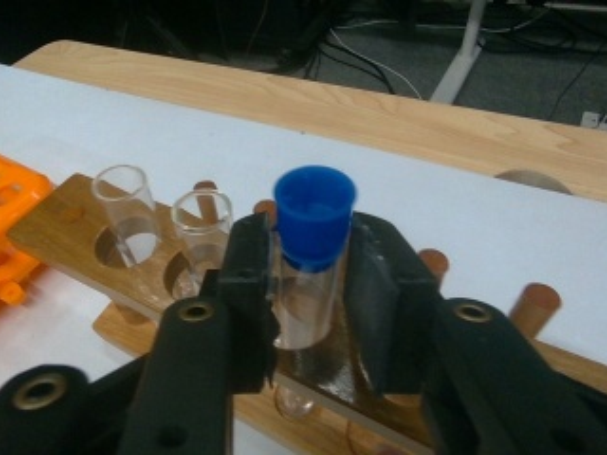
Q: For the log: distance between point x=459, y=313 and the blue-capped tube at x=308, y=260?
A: 27mm
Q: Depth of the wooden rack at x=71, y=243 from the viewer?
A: 130mm
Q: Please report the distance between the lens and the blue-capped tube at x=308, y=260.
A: 73mm
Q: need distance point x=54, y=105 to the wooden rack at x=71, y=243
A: 291mm
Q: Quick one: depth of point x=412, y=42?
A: 1675mm
